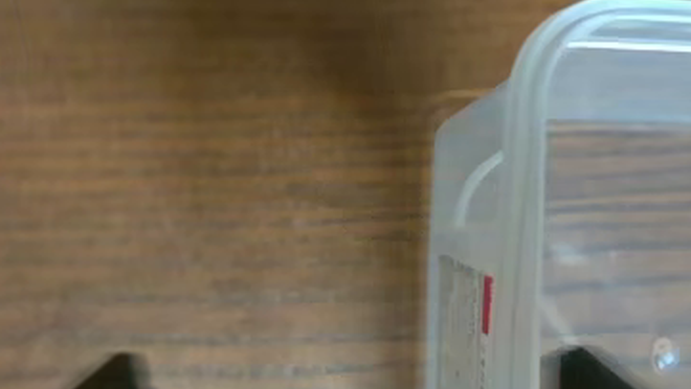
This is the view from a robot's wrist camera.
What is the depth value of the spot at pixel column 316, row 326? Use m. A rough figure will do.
Around 0.20 meters.
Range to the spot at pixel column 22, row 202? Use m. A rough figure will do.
Around 0.19 meters.
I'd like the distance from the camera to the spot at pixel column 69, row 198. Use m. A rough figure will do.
Around 0.19 meters.
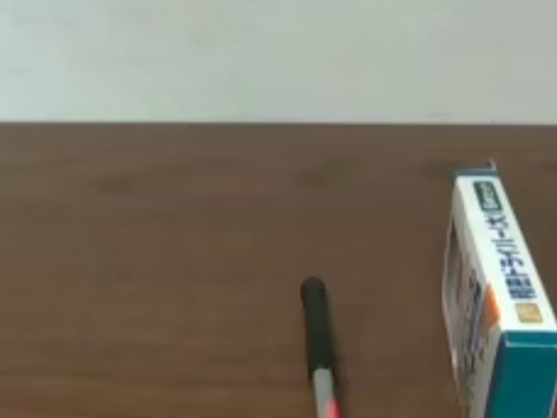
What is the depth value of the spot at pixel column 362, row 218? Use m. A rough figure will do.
Around 0.49 meters.
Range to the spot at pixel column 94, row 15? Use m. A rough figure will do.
Around 0.58 meters.
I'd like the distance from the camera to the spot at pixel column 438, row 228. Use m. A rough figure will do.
Around 0.48 meters.
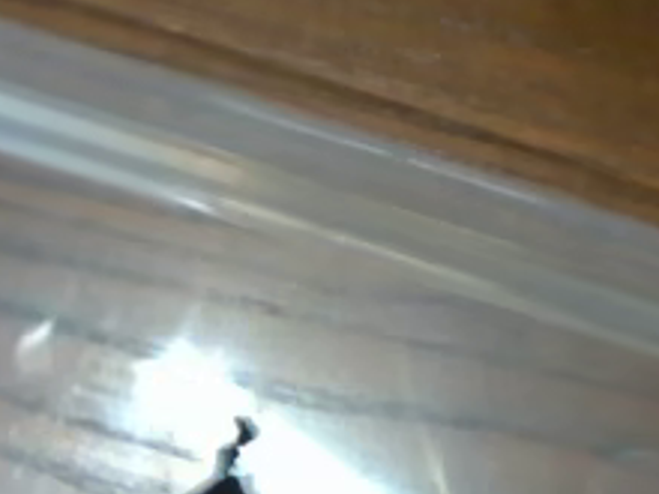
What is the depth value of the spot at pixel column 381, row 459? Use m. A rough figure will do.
Around 0.20 meters.
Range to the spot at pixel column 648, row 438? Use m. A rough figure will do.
Around 0.19 meters.
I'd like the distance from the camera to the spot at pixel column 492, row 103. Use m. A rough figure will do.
Around 0.18 meters.
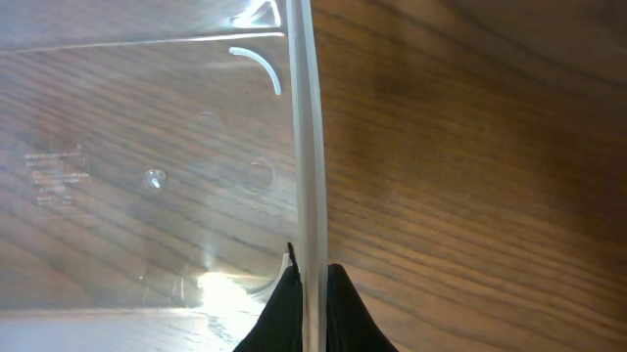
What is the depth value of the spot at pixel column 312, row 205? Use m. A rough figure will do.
Around 0.18 meters.
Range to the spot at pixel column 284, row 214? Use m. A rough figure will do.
Around 0.18 meters.
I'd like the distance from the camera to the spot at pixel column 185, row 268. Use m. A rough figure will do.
Around 0.19 meters.
